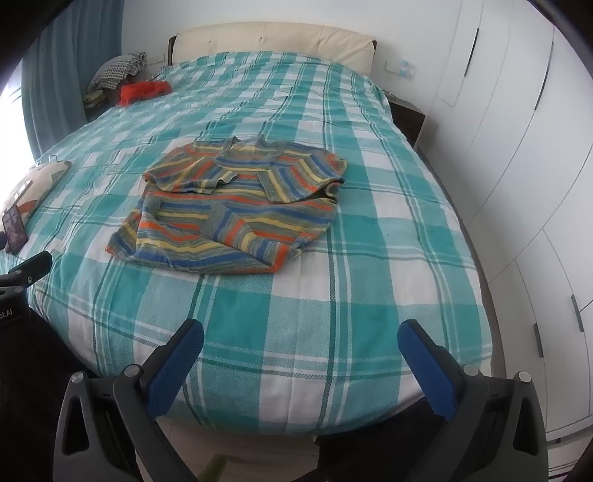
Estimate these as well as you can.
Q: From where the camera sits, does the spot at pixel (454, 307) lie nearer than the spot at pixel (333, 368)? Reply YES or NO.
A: NO
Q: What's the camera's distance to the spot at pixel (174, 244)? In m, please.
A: The spot at pixel (174, 244) sits 0.274 metres from the camera.
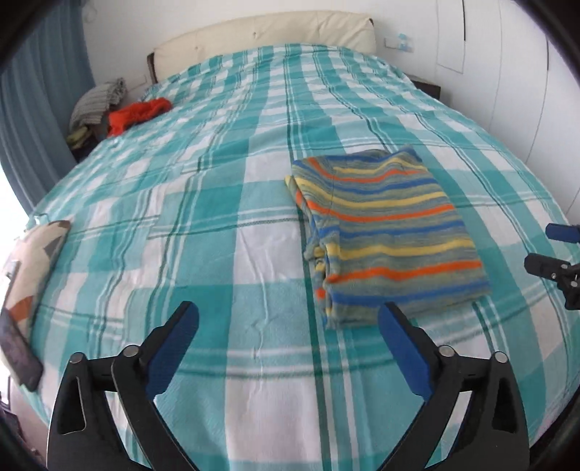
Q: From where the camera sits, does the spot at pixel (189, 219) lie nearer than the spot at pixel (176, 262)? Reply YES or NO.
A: NO
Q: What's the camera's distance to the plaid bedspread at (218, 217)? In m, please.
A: The plaid bedspread at (218, 217) sits 0.283 metres from the camera.
